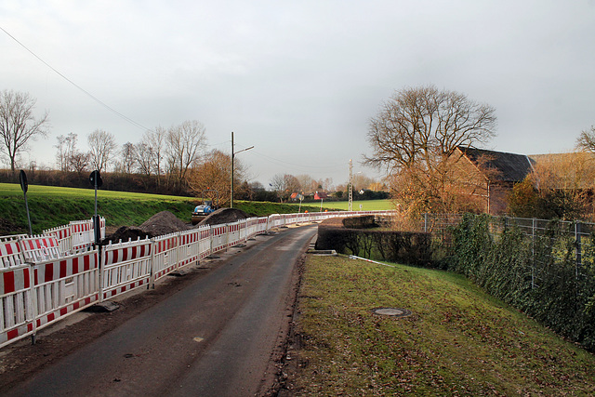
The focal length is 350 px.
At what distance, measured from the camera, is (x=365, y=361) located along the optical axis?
16.7ft

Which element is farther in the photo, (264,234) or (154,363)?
(264,234)

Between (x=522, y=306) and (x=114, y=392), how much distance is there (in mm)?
10080

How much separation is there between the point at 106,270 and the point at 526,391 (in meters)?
8.17

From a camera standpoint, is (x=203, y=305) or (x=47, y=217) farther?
(x=47, y=217)

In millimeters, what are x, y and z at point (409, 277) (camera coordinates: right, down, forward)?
(3817, 2693, 11867)

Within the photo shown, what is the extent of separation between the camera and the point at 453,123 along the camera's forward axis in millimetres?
35312

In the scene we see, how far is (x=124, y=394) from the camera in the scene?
4152 millimetres

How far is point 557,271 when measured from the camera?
828 cm

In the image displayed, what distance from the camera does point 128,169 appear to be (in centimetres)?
7300

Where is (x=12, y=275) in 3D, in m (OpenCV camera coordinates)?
(-4.37, 1.18, 5.34)

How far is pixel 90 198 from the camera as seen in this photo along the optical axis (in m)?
34.2

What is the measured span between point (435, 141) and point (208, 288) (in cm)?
3166

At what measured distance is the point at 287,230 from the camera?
105ft

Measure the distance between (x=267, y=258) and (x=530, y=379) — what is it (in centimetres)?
1151

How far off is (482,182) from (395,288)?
24053 millimetres

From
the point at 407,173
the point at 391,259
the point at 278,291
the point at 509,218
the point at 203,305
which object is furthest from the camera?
the point at 407,173

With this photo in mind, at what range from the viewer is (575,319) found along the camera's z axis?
24.3ft

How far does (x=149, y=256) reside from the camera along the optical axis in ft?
32.3

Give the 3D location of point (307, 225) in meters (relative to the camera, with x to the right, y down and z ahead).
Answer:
(1.08, 2.97, 38.41)

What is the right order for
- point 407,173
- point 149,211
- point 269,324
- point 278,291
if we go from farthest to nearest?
point 149,211 → point 407,173 → point 278,291 → point 269,324

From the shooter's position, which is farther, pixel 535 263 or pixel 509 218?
pixel 509 218

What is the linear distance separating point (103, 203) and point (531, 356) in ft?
125
